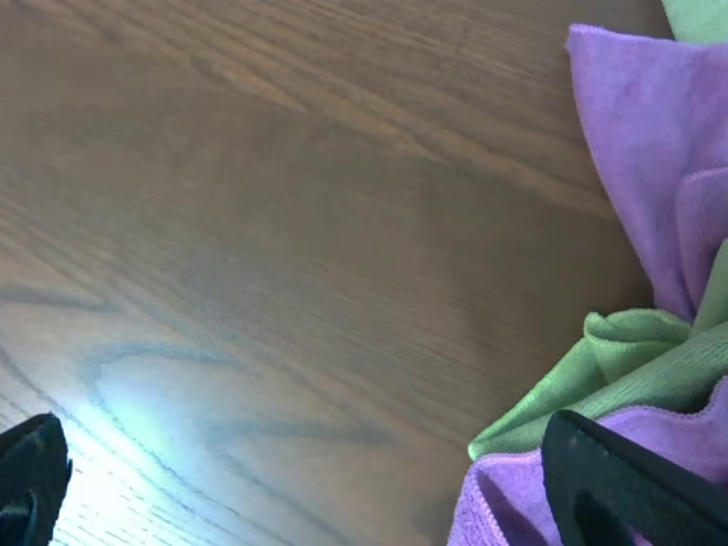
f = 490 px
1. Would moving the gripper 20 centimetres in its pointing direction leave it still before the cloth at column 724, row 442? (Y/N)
N.
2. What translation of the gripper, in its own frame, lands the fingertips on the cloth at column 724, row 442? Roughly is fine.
Right 19 centimetres, down 9 centimetres, forward 10 centimetres.
